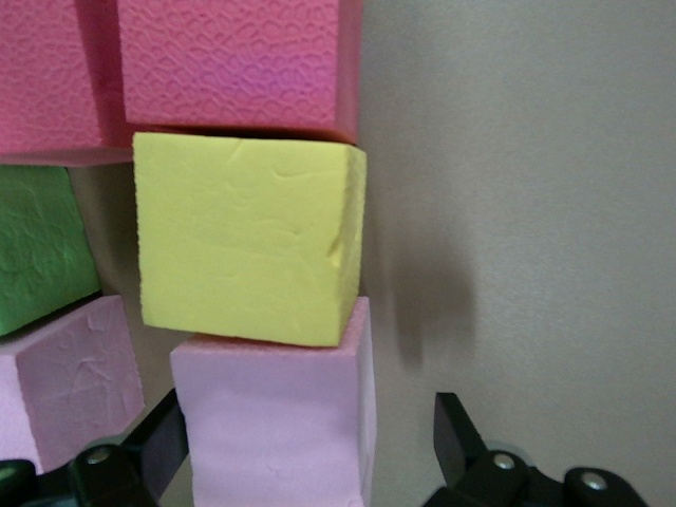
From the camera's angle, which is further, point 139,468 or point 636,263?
point 636,263

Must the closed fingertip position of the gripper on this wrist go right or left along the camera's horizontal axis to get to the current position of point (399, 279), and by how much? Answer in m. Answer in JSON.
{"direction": "right", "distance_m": 0.035}

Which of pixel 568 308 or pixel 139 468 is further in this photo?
pixel 568 308

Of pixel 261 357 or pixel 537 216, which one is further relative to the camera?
pixel 537 216

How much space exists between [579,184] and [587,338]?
0.062 m

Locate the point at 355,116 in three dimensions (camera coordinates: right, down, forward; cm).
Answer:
(0.5, -5.0, 14.6)

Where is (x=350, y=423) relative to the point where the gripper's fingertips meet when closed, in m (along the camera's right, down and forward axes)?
(0.013, -0.012, -0.041)

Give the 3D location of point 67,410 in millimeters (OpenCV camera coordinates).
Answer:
(-104, 58, 154)

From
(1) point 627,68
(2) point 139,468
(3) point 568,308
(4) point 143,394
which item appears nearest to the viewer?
(2) point 139,468

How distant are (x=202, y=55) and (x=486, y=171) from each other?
0.107 m

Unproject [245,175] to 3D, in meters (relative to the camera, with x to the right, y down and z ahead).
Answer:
(-0.026, -0.022, 0.112)

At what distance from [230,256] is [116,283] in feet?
0.347

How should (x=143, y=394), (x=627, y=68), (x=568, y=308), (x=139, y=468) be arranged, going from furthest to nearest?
(x=143, y=394) > (x=568, y=308) > (x=627, y=68) > (x=139, y=468)

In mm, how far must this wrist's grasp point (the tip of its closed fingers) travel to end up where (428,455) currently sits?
61

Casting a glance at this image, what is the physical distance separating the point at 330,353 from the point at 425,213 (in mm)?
73

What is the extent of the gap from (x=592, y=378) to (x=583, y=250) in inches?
2.13

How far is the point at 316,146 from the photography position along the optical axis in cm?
10.8

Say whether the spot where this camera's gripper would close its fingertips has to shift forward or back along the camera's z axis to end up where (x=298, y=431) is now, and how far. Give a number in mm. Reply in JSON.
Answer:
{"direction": "back", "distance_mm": 37}

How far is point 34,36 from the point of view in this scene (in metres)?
0.114

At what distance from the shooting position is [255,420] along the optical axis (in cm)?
12.9

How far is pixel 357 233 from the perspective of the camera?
152mm

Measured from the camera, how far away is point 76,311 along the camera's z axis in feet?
0.565

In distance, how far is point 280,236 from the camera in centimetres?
11.4

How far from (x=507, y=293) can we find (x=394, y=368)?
0.188ft

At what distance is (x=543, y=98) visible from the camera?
0.487 feet

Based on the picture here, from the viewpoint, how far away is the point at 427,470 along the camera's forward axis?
0.187 m

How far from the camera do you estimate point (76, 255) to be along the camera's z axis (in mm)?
180
